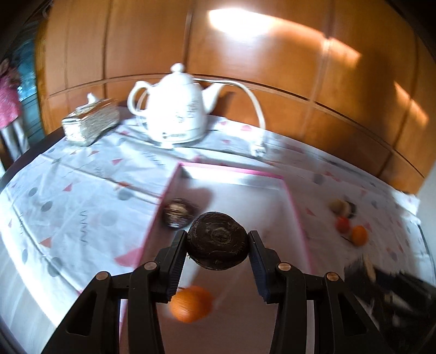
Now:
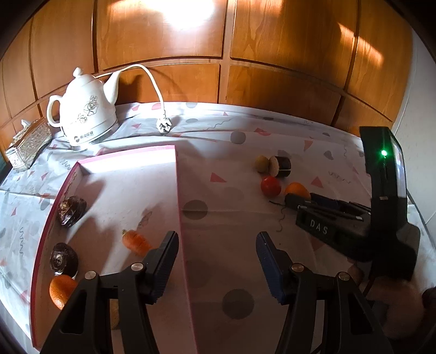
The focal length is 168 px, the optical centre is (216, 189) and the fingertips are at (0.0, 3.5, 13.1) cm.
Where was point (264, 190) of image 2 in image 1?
[339, 227]
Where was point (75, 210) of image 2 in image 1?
[193, 215]
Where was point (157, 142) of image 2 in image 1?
[258, 166]
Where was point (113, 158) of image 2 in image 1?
[220, 171]
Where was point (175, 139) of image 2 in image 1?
[272, 168]
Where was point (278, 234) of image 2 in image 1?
[347, 261]
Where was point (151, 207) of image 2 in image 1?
[269, 228]
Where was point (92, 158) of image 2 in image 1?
[196, 164]
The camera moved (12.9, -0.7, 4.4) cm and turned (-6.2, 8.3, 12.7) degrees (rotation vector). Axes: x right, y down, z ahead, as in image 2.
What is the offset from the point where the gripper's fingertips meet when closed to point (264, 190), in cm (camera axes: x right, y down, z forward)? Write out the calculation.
Same point in image 1: (339, 227)
Lens distortion: too large to triangulate
Depth ≈ 22.9 cm
Right of the camera ≈ 6.8 cm
Down from the camera ≈ 0.1 cm
From the fingertips = (right, down, depth) − fingertips = (6.8, 0.1, 22.9) − (0.0, 3.5, 13.1) = (6.8, -3.4, 9.8) cm
If I closed now, would that point be between the fingertips? no
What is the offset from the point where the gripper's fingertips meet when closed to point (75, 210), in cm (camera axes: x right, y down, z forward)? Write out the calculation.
Same point in image 1: (193, 215)
Lens distortion: too large to triangulate
Depth ≈ 15.9 cm
Right of the camera ≈ -18.3 cm
Down from the camera ≈ 2.7 cm
From the fingertips = (right, down, depth) − fingertips = (-18.3, 2.7, 15.9) − (0.0, 3.5, 13.1) = (-18.3, -0.8, 2.8) cm
If I closed now, would that point be between the fingertips? no
